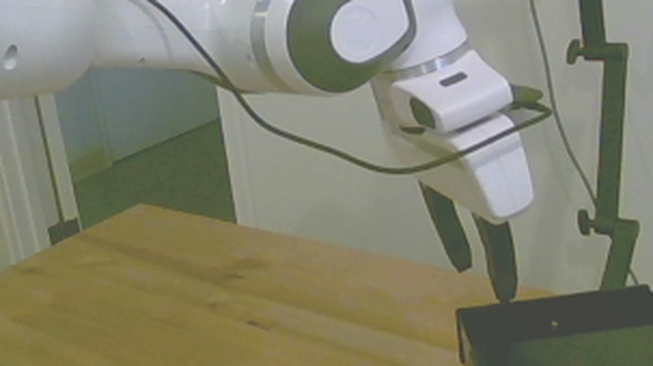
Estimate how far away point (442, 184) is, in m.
0.702
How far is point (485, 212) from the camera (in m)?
0.636
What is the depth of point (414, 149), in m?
0.735
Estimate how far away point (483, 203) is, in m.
0.633
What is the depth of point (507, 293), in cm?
70.2
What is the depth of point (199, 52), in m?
0.671
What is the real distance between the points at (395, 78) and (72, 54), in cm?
27.1
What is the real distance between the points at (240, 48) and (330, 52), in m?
0.086
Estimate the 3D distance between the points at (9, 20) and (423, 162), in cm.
39.2
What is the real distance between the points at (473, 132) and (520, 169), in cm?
4.4
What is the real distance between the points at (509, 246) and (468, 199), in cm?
6.1
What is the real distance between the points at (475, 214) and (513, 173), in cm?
7.0
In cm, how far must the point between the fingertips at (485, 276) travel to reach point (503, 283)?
5.3
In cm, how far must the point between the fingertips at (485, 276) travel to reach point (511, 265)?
6.0
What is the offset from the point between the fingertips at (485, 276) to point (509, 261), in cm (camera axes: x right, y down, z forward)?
0.4, -2.4, -5.9
